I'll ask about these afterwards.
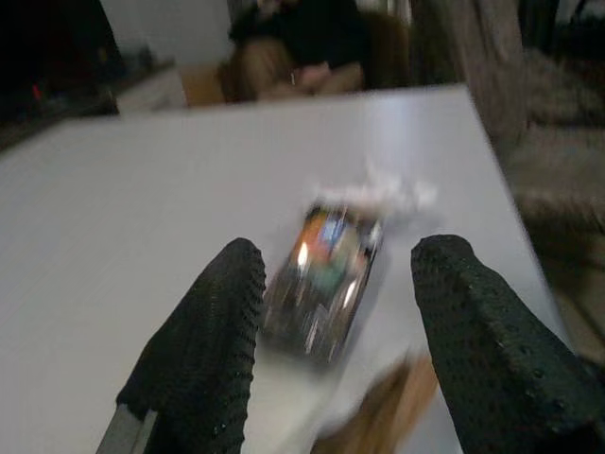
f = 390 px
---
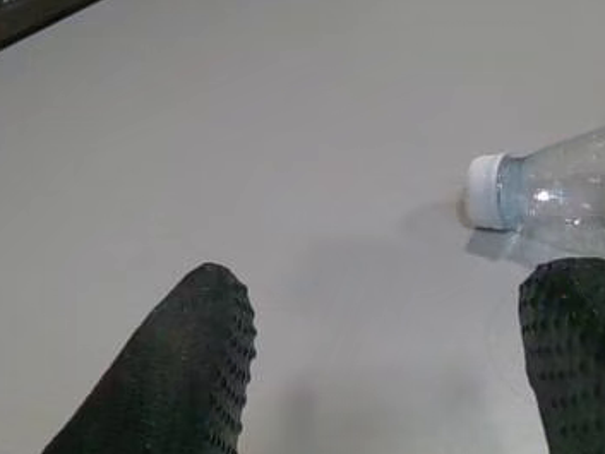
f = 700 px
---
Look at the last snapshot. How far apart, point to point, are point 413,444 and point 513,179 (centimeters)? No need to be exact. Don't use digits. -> eleven centimetres
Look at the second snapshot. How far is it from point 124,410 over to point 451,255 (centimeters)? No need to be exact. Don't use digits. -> twenty-four centimetres
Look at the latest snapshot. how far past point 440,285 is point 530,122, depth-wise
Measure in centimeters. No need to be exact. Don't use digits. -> eight centimetres
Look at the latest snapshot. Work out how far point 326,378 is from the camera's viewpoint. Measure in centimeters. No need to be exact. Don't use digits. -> twenty-five centimetres
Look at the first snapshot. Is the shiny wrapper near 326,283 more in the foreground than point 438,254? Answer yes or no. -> no
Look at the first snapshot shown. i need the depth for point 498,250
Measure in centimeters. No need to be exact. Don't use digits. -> twenty-seven centimetres
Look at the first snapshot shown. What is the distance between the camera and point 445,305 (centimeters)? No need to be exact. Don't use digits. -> eight centimetres
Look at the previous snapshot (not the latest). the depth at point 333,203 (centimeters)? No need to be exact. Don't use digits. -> twenty-eight centimetres
